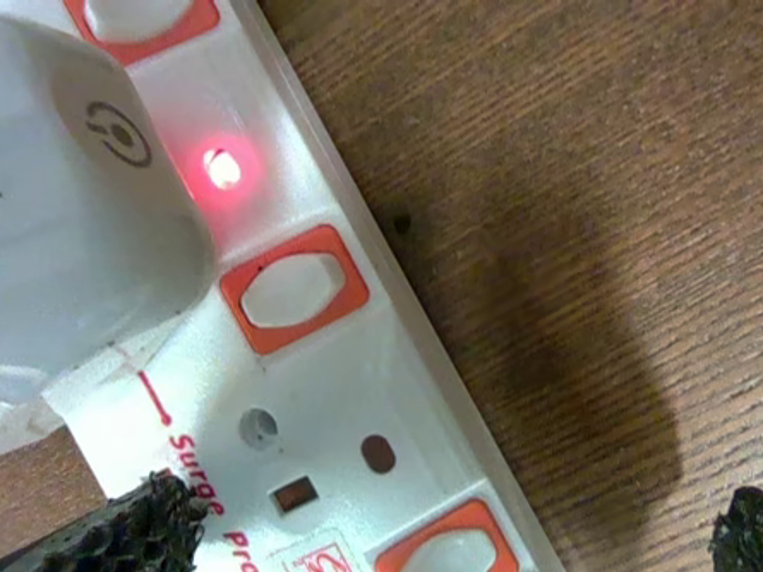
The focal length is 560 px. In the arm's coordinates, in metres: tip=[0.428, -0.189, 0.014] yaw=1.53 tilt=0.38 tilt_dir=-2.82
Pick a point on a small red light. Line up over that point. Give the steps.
Small red light: at (223, 170)
Going straight down, the gripper lands at: (463, 507)
Error right in the picture ≈ -0.040 m
Error up in the picture ≈ 0.057 m
Picture right, in the arm's axes = (cos(yaw), sin(yaw)) = (cos(1.53), sin(1.53)) = (0.041, 0.999)
Picture up, in the arm's axes = (-sin(yaw), cos(yaw)) = (-0.999, 0.041)
Move = error right × picture right + error up × picture up = -0.040 × (0.041, 0.999) + 0.057 × (-0.999, 0.041) = (-0.059, -0.038) m
Target = tip + move = (0.428, -0.189) + (-0.059, -0.038) = (0.369, -0.227) m
Length of the move = √((-0.059)² + (-0.038)²) = 0.070 m
Lined up already (within 0.02 m)? 0.070 ≥ 0.02, so no
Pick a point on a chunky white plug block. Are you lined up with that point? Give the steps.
Chunky white plug block: at (40, 206)
Going straight down, the gripper lands at: (463, 507)
Error right in the picture ≈ -0.045 m
Error up in the picture ≈ 0.048 m
Picture right, in the arm's axes = (cos(yaw), sin(yaw)) = (cos(1.53), sin(1.53)) = (0.041, 0.999)
Picture up, in the arm's axes = (-sin(yaw), cos(yaw)) = (-0.999, 0.041)
Move = error right × picture right + error up × picture up = -0.045 × (0.041, 0.999) + 0.048 × (-0.999, 0.041) = (-0.050, -0.043) m
Target = tip + move = (0.428, -0.189) + (-0.050, -0.043) = (0.378, -0.232) m
Length of the move = √((-0.050)² + (-0.043)²) = 0.066 m
Lined up (within 0.02 m)? 0.066 ≥ 0.02, so no
